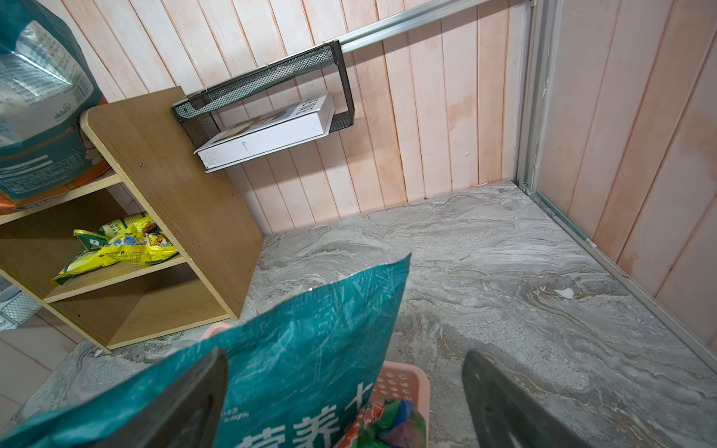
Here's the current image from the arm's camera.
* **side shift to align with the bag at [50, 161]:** 37.3 cm to the left
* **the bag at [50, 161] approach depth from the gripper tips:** 24.8 cm
